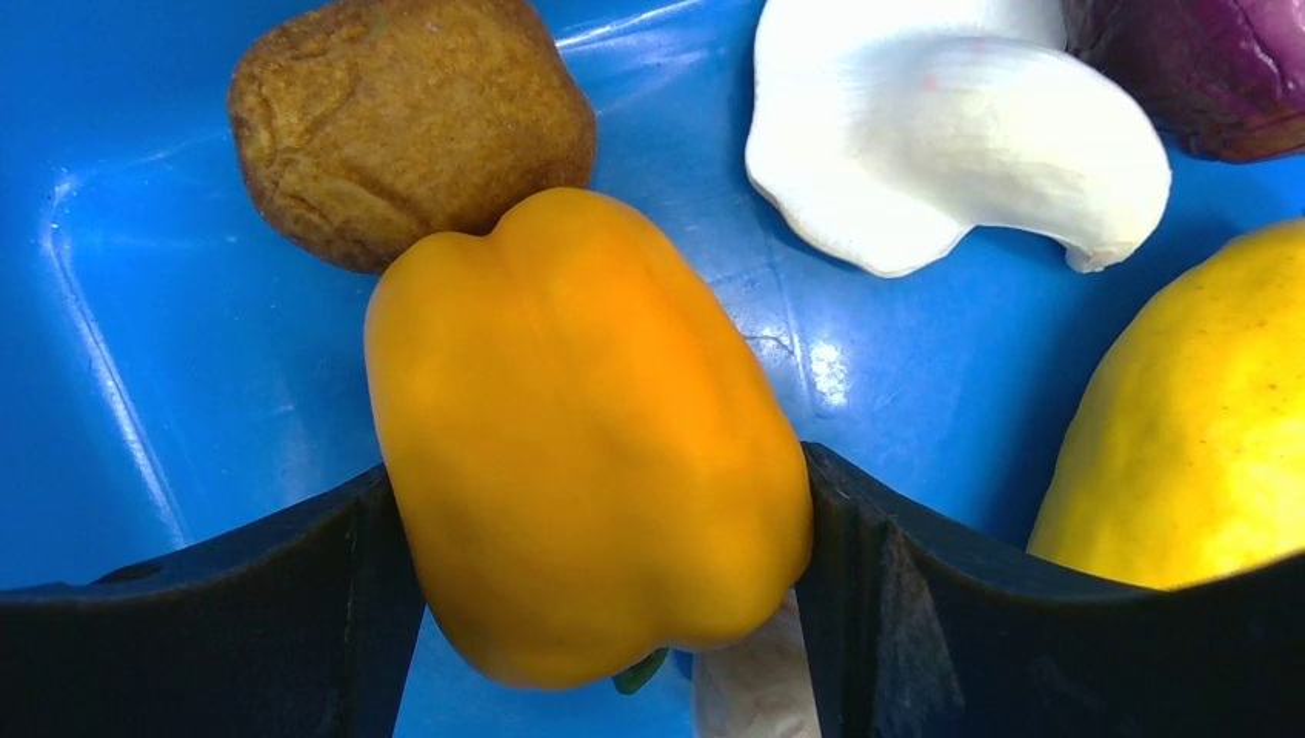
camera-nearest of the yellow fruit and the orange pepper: The orange pepper
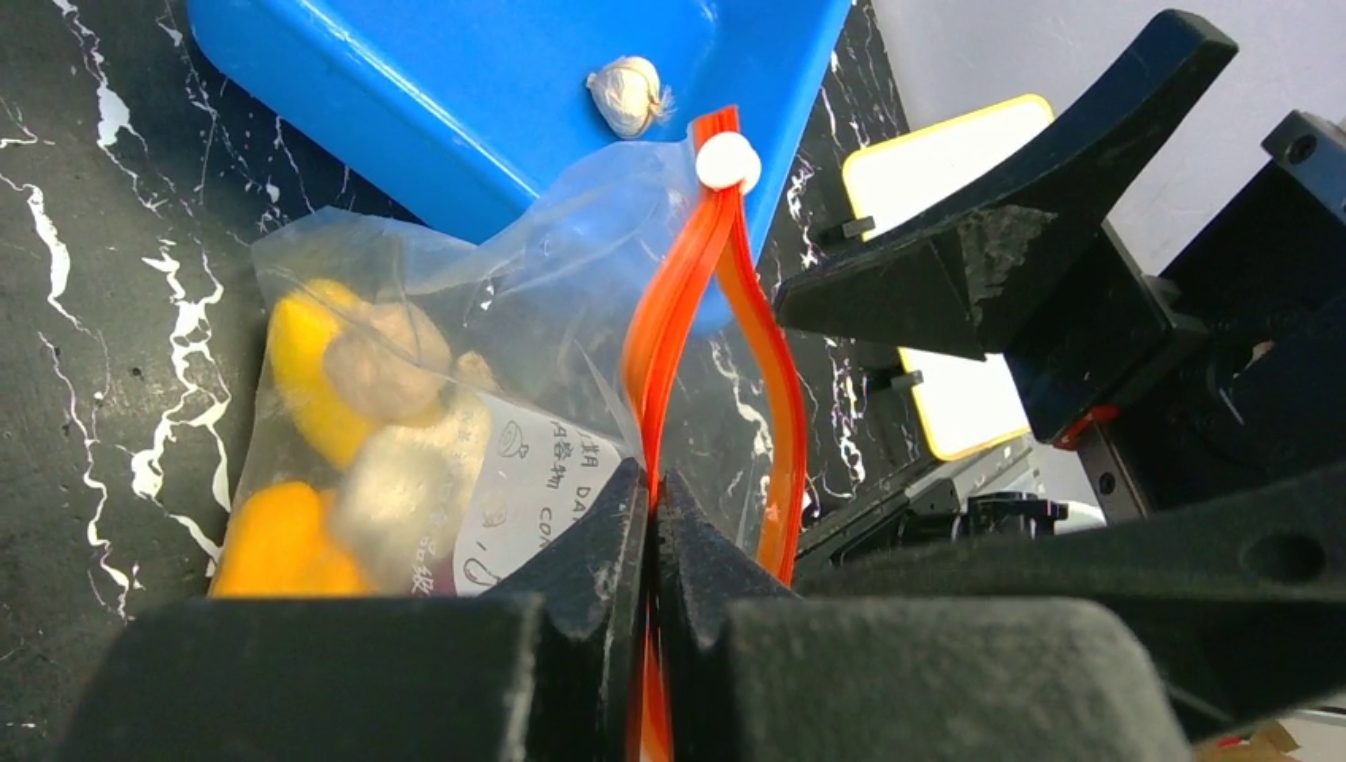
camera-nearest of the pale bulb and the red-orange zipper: The red-orange zipper
